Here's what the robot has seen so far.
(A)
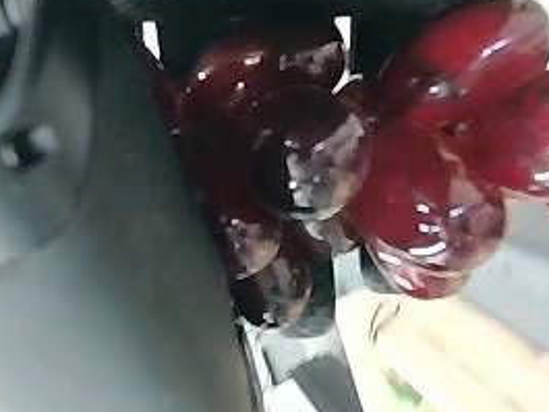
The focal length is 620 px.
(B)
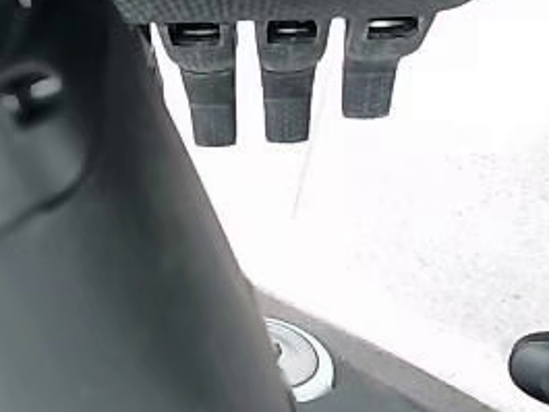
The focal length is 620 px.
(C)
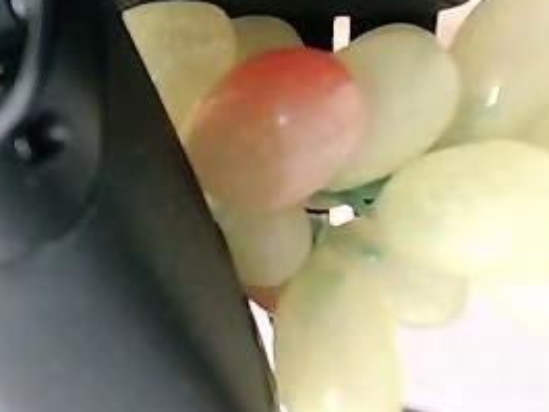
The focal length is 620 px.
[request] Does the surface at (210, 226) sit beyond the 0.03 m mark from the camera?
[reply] Yep
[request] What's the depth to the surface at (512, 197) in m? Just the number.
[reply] 0.10
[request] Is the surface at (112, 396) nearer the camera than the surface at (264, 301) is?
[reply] Yep
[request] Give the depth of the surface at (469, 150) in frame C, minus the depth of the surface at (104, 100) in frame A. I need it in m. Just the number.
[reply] 0.05
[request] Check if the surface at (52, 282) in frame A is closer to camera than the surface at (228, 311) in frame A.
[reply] Yep
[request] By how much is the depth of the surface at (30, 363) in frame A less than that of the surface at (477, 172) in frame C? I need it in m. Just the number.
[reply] 0.04
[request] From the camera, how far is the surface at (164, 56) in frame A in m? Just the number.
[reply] 0.11
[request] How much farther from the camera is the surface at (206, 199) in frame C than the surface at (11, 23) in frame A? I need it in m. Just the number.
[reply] 0.02
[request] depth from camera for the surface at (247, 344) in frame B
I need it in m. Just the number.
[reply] 0.07
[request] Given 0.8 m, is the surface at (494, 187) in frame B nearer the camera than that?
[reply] Yep
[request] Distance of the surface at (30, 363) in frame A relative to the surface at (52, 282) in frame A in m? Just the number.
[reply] 0.01
